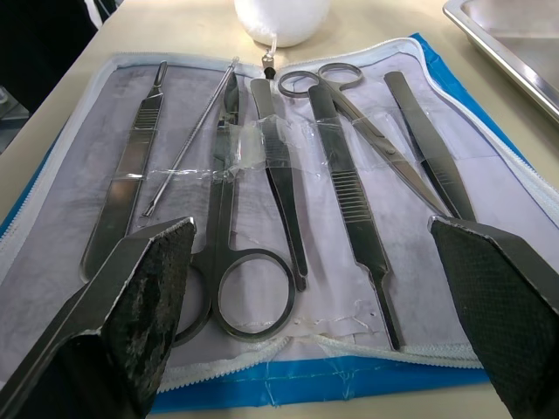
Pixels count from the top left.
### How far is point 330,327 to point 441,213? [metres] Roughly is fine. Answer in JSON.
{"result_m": 0.05}

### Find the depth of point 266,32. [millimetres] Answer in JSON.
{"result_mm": 204}

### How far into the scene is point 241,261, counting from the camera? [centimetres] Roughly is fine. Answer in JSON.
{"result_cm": 10}

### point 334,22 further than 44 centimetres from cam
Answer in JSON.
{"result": false}

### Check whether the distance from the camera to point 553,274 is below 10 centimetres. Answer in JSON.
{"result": true}

